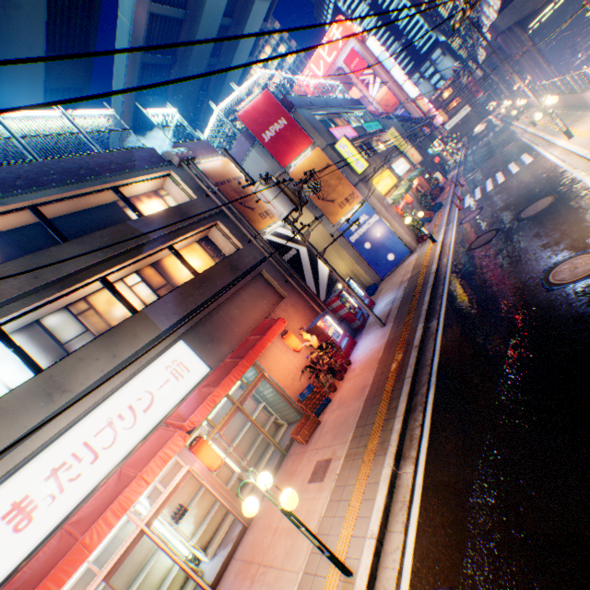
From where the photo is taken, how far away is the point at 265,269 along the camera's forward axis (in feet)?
44.9

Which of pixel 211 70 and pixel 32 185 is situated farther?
pixel 211 70

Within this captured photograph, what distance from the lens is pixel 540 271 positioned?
811 cm

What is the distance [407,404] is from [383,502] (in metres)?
2.55

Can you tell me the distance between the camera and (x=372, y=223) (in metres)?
18.8

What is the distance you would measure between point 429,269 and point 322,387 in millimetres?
7731

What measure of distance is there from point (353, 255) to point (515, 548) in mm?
16196

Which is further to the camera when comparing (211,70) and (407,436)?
(211,70)

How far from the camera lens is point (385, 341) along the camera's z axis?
37.3 ft

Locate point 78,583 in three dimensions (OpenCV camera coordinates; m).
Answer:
(-5.23, 6.97, 7.13)

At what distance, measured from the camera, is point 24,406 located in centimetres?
671

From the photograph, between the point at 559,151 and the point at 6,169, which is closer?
the point at 6,169

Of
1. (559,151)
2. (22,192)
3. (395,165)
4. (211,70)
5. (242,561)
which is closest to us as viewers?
(242,561)

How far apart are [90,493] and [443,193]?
32441 mm

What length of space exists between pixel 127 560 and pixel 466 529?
8526 millimetres

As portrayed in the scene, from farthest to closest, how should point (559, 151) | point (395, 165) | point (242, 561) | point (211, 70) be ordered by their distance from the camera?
point (211, 70)
point (395, 165)
point (559, 151)
point (242, 561)

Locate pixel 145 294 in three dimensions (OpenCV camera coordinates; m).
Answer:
(-5.46, -0.02, 10.76)

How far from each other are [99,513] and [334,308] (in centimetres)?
1121

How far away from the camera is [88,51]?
2125 cm

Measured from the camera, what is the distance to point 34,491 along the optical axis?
6.32m

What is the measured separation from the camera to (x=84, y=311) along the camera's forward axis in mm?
9312

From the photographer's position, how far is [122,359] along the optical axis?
834 cm

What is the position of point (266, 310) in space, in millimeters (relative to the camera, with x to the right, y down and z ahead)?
(-1227, 664, 12875)
